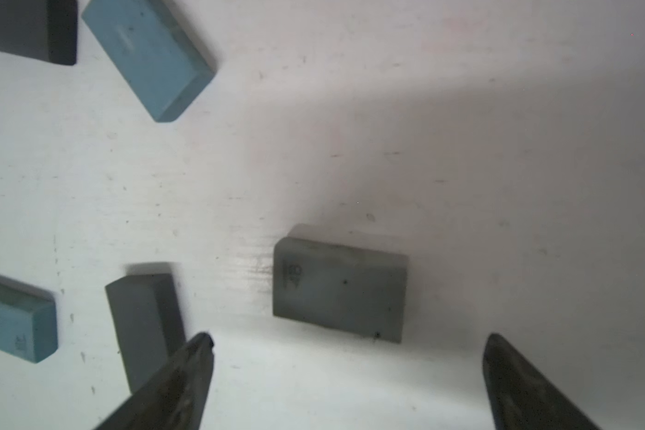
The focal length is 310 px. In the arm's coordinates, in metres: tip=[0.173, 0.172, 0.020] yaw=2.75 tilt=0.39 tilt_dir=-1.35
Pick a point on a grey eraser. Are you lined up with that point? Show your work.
Grey eraser: at (340, 288)
Spot straight below the gripper: (349, 337)
Gap right in the picture ≈ -0.002 m
Gap up in the picture ≈ 0.015 m
Picture right, in the arm's axes = (cos(yaw), sin(yaw)) = (cos(2.75), sin(2.75)) = (-0.924, 0.382)
Picture up, in the arm's axes = (-sin(yaw), cos(yaw)) = (-0.382, -0.924)
Move = gap right × picture right + gap up × picture up = -0.002 × (-0.924, 0.382) + 0.015 × (-0.382, -0.924) = (-0.004, -0.015) m
Target = tip + move = (0.173, 0.172) + (-0.004, -0.015) = (0.169, 0.157) m
Distance to move = √((-0.004)² + (-0.015)²) = 0.016 m
Lined up (within 0.02 m)? 0.016 < 0.02, so yes
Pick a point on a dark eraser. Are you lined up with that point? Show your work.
Dark eraser: at (144, 320)
Spot straight below the gripper: (349, 337)
Gap right in the picture ≈ -0.081 m
Gap up in the picture ≈ -0.006 m (measured in the arm's xy plane; from this camera angle, the point appears above the landing spot)
Picture right, in the arm's axes = (cos(yaw), sin(yaw)) = (cos(2.75), sin(2.75)) = (-0.924, 0.382)
Picture up, in the arm's axes = (-sin(yaw), cos(yaw)) = (-0.382, -0.924)
Move = gap right × picture right + gap up × picture up = -0.081 × (-0.924, 0.382) + (-0.006) × (-0.382, -0.924) = (0.077, -0.025) m
Target = tip + move = (0.173, 0.172) + (0.077, -0.025) = (0.250, 0.147) m
Distance to move = √(0.077² + (-0.025)²) = 0.081 m
Lined up (within 0.02 m)? 0.081 ≥ 0.02, so no
